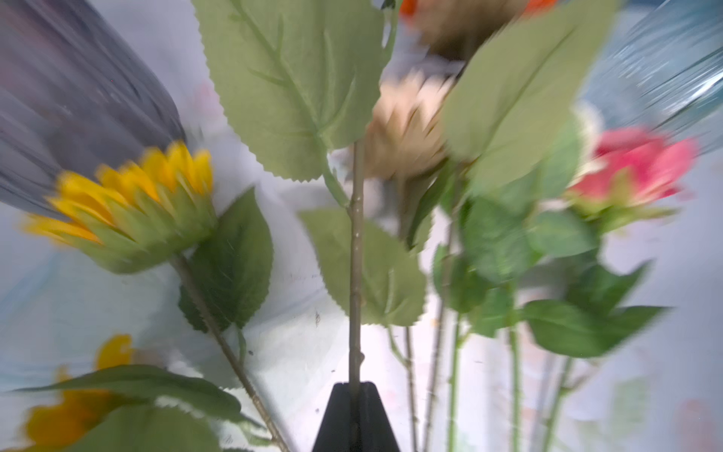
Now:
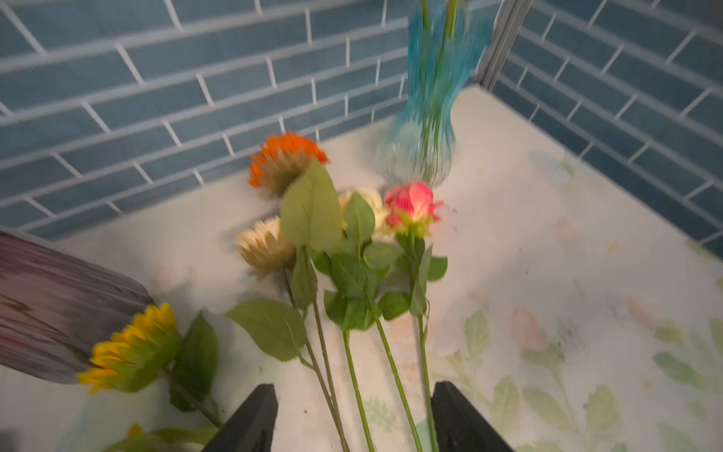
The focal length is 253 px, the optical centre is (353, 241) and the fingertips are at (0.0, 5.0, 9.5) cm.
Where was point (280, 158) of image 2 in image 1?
out of view
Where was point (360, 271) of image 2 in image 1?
[517, 243]
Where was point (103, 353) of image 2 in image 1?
[77, 196]
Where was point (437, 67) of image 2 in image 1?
out of view
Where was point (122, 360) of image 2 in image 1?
[110, 223]
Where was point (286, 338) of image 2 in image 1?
[377, 296]
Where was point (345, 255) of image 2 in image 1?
[498, 207]
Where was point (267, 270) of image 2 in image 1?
[374, 170]
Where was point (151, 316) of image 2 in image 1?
[177, 164]
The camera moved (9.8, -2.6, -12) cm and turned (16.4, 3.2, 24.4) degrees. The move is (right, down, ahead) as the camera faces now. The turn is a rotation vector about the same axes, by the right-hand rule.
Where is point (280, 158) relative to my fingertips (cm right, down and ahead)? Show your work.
In image 1: out of view, so can't triangulate
Estimated depth ~ 30.3 cm
Right of the camera ~ -8.8 cm
Down from the camera ~ -9.4 cm
From the fingertips = (right, down, depth) - fingertips = (-8.8, -9.4, 30.3) - (0.0, 5.0, 9.5) = (-8.8, -14.4, 20.8) cm
Would the fingertips close on that exact spot? no
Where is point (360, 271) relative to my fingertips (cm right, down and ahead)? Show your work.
In image 1: (517, 243)
Lens distortion: small
Corrected for the turn = (517, 243) rotated by (-16.4, -3.2, -24.4) degrees = (500, 249)
Parallax in x = 500 - 360 = 140 px
Pixels from centre = 500 - 353 = 147 px
Depth = (focal length * move right - pixels from centre * move ahead) / parallax = (253 * 9.8 - 147 * (-12)) / 140 = (2479.4 - (-1764)) / 140 = 4243.4 / 140 = 30.3 cm
Right of the camera ~ 0.8 cm
Down from the camera ~ 3.3 cm
From the fingertips = (right, down, depth) - fingertips = (0.8, 3.3, 30.3) - (0.0, 5.0, 9.5) = (0.8, -1.7, 20.8) cm
Would the fingertips close on that exact spot? no
